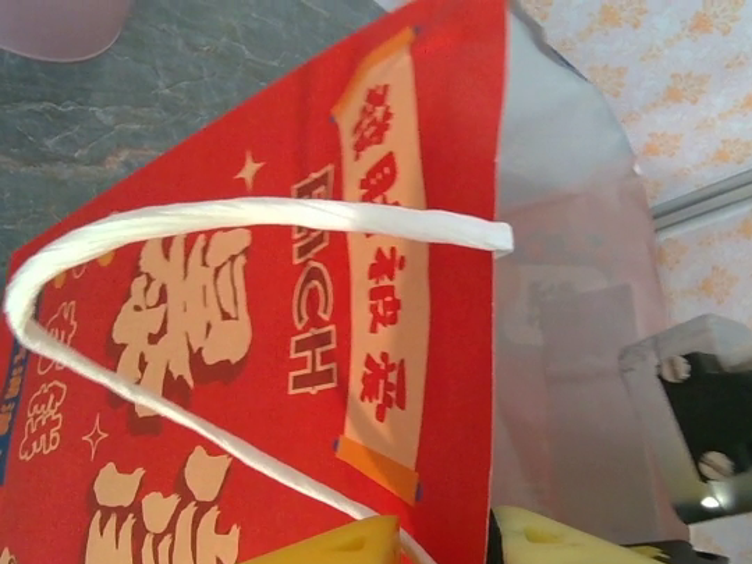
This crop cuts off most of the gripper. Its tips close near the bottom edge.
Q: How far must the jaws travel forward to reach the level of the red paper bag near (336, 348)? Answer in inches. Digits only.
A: 1.2
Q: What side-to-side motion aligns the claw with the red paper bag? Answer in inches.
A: left by 0.9
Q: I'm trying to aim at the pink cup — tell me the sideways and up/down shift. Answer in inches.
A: left by 8.3; up by 3.6
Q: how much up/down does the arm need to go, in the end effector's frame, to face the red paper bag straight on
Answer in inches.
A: up by 0.8
